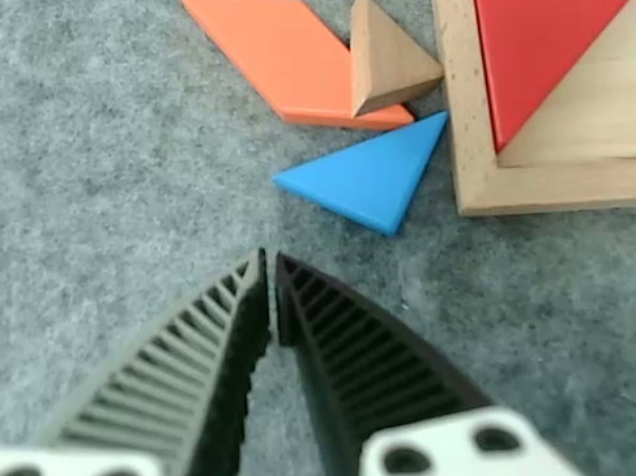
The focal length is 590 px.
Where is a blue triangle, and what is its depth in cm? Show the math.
Location: (368, 175)
Edges: (358, 142), (392, 233)
Apparent size = sqrt((392 - 358)^2 + (233 - 142)^2) = 97 px
Physical size ≈ 2.5 cm
Distance from the camera = focal length * physical size / apparent size = 590 * 2.5 / 97 = 15.2 cm
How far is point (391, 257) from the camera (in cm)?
15.1
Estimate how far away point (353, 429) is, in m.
0.08
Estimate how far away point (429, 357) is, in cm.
9.1
